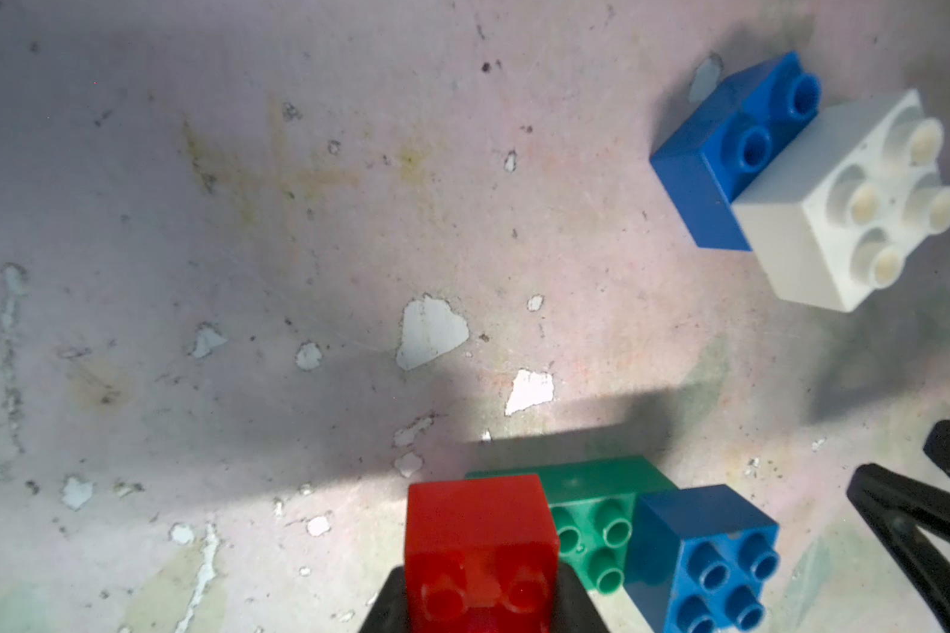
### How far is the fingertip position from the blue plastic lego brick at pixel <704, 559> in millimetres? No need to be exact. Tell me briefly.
That's about 58 mm.

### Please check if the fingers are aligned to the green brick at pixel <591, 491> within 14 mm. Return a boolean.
False

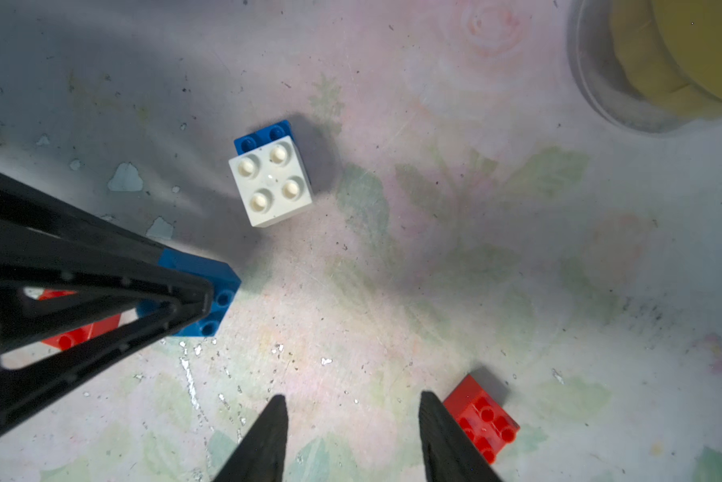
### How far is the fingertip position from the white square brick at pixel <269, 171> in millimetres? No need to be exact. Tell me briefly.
That's about 99 mm.

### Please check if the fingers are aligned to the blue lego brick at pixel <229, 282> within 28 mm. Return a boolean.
False

